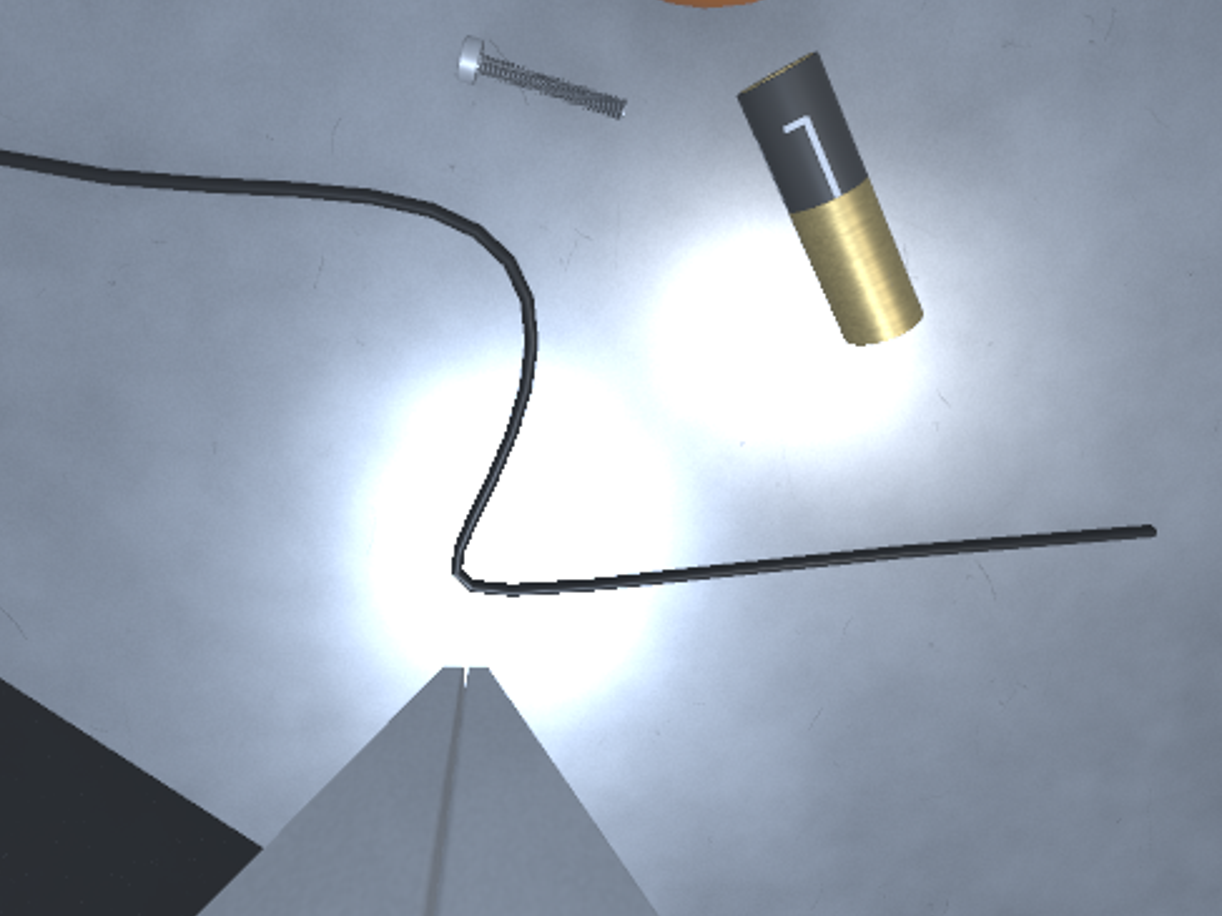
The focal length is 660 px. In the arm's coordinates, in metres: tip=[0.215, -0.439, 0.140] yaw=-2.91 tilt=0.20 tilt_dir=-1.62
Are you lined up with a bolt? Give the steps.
Bolt: pixel (530, 81)
Going straight down, the gripper lands at: (487, 448)
Gap right in the image ≈ 0.010 m
Gap up in the image ≈ 0.088 m
Image right, in the arm's axes = (cos(yaw), sin(yaw)) = (cos(-2.91), sin(-2.91)) = (-0.973, -0.230)
Image up, in the arm's axes = (-sin(yaw), cos(yaw)) = (0.230, -0.973)
Move = gap right × image right + gap up × image up = 0.010 × (-0.973, -0.230) + 0.088 × (0.230, -0.973) = (0.011, -0.088) m
Goal = tip + move = (0.215, -0.439) + (0.011, -0.088) = (0.226, -0.527) m
Distance to move = √(0.011² + (-0.088)²) = 0.089 m
Lined up (within 0.02 m)? 0.089 ≥ 0.02, so no
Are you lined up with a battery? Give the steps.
Battery: pixel (831, 202)
Going straight down, the gripper lands at: (487, 448)
Gap right in the image ≈ 0.076 m
Gap up in the image ≈ 0.063 m
Image right, in the arm's axes = (cos(yaw), sin(yaw)) = (cos(-2.91), sin(-2.91)) = (-0.973, -0.230)
Image up, in the arm's axes = (-sin(yaw), cos(yaw)) = (0.230, -0.973)
Move = gap right × image right + gap up × image up = 0.076 × (-0.973, -0.230) + 0.063 × (0.230, -0.973) = (-0.059, -0.079) m
Goal = tip + move = (0.215, -0.439) + (-0.059, -0.079) = (0.156, -0.518) m
Distance to move = √((-0.059)² + (-0.079)²) = 0.099 m
Lined up (within 0.02 m)? 0.099 ≥ 0.02, so no
